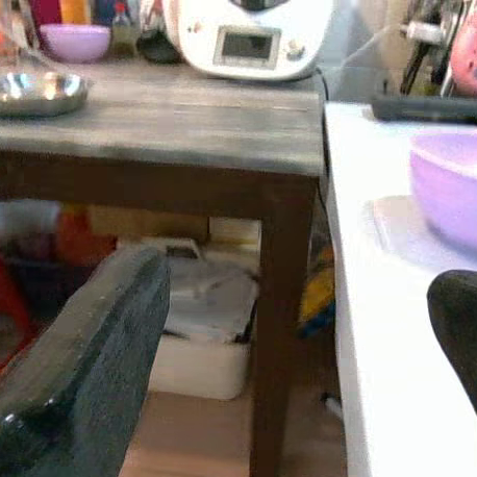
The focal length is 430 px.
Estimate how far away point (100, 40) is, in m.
0.892
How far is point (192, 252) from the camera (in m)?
1.062
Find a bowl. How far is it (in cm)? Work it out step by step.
Location: (71, 42)
Opposite edges: (46, 43), (109, 43)
Apparent size = 109 - 46 = 63 px
True size ≈ 12.4 cm
Distance from the camera = focal length * true size / apparent size = 430 * 12.4 / 63 = 84.6 cm
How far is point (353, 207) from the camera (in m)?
0.363
